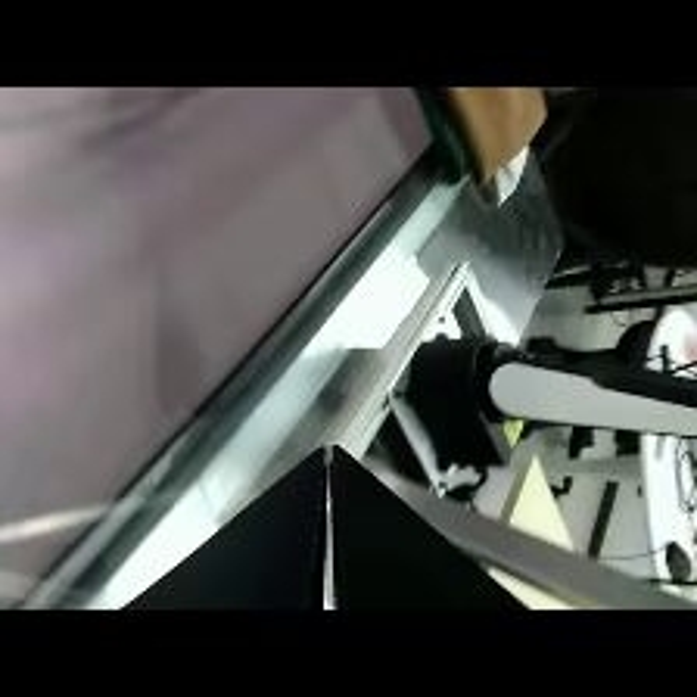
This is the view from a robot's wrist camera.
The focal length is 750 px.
<question>Does the spot at x=101, y=552 or the spot at x=670, y=567 sit farther from the camera?</question>
<answer>the spot at x=670, y=567</answer>
<question>distance from camera to the spot at x=602, y=353?</question>
<answer>~3067 mm</answer>
<question>Find the distance between the spot at x=154, y=539 and the camera.</question>
<answer>~525 mm</answer>
<question>Farther one, the spot at x=79, y=406 or the spot at x=673, y=518?</question>
<answer>the spot at x=673, y=518</answer>
<question>What is the distance between the camera and the spot at x=602, y=418?</question>
<answer>~648 mm</answer>
